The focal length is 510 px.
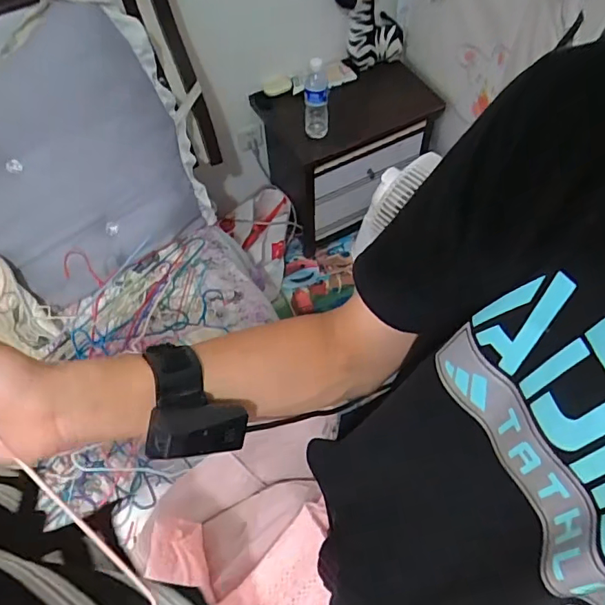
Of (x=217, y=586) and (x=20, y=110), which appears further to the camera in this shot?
(x=20, y=110)

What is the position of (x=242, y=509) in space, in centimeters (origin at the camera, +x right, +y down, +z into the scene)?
(-9.8, 33.6, 82.2)

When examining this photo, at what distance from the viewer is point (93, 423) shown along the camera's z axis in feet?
1.11

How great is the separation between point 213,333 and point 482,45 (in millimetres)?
1004

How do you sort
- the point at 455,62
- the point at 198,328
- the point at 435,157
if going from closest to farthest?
the point at 435,157 → the point at 198,328 → the point at 455,62

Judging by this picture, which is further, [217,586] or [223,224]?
[223,224]

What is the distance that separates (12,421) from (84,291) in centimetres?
90.8

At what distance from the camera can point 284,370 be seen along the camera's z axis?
0.40 meters

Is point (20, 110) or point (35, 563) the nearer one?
point (35, 563)

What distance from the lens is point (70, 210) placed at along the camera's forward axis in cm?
117.4

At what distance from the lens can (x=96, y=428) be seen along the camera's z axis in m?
0.34

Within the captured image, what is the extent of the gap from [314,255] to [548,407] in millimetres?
1485

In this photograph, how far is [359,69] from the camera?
1.48 m

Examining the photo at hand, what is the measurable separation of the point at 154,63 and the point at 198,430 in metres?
1.04

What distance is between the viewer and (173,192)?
1.21m

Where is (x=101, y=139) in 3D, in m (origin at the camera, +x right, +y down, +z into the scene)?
(-0.427, -0.347, 1.076)

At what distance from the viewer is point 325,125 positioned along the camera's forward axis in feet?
4.57

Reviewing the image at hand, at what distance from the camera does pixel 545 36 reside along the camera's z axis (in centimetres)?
99.4

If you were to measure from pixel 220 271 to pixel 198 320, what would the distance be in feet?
0.56

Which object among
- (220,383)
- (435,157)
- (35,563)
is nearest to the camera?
(220,383)

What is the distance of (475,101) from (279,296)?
2.614 ft

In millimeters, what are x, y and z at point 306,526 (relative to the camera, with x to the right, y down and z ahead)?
(6, 325, 735)

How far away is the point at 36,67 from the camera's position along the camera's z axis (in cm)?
101.2
